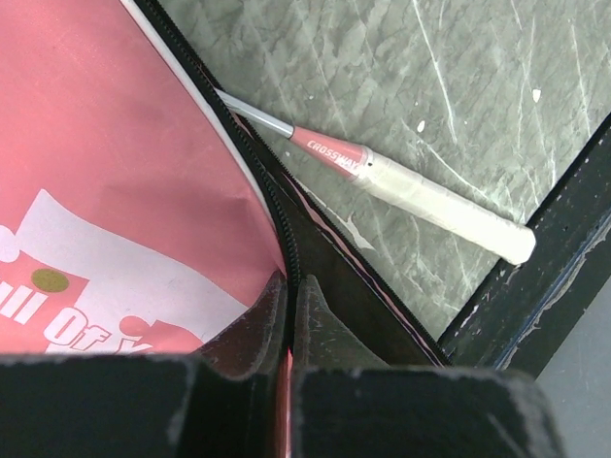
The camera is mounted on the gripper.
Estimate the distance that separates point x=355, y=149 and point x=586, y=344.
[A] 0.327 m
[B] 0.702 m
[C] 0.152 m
A
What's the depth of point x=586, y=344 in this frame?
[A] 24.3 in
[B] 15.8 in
B
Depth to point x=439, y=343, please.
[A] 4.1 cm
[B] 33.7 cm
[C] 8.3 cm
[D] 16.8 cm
B
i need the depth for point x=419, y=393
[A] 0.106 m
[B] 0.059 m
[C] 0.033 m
C
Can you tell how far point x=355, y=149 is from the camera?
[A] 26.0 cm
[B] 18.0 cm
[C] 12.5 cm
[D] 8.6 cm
A
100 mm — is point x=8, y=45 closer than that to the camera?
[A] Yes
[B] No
B
